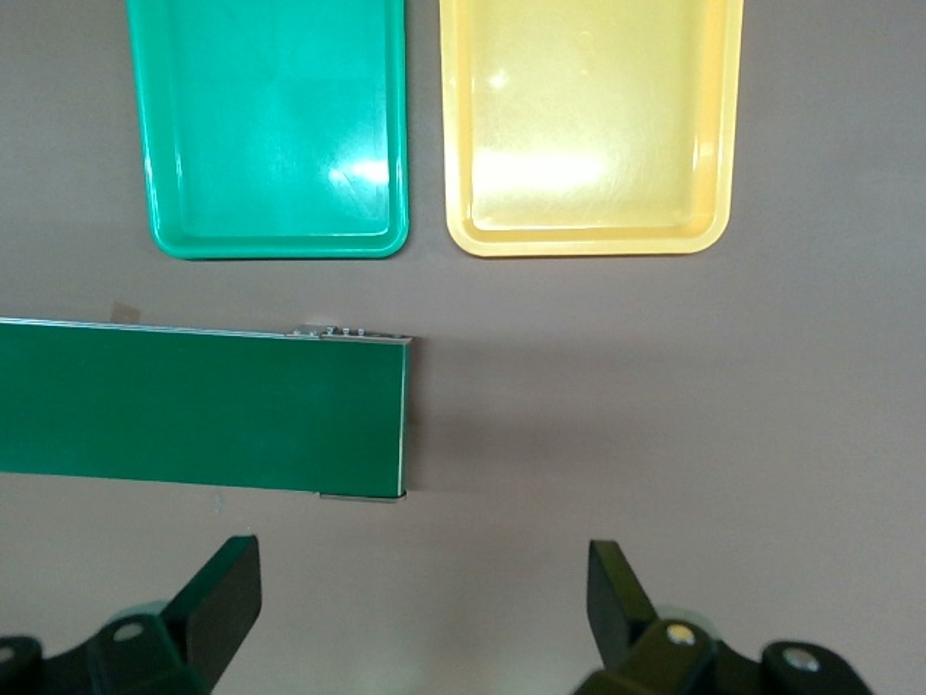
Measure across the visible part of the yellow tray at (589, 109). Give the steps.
Actual span ≈ 26.5 cm
Edges: (444, 128), (734, 128)
Apparent span = 734 − 444 = 290 px
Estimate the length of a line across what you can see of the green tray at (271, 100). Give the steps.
Actual span ≈ 25.1 cm
Edges: (140, 129), (404, 127)
Apparent span = √((404 − 140)² + (129 − 127)²) = 264 px
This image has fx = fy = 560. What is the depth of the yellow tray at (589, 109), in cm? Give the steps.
Depth = focal length × actual span / apparent span = 560 × 26.5 / 290 = 51.2 cm
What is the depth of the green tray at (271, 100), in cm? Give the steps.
Depth = focal length × actual span / apparent span = 560 × 25.1 / 264 = 53.2 cm
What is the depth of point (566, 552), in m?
0.61
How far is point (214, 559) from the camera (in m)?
0.13
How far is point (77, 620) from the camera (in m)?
0.65
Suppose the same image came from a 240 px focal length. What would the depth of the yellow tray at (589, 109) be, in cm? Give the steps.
Depth = focal length × actual span / apparent span = 240 × 26.5 / 290 = 21.9 cm
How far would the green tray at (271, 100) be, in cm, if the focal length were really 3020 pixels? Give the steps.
Depth = focal length × actual span / apparent span = 3020 × 25.1 / 264 = 287.1 cm
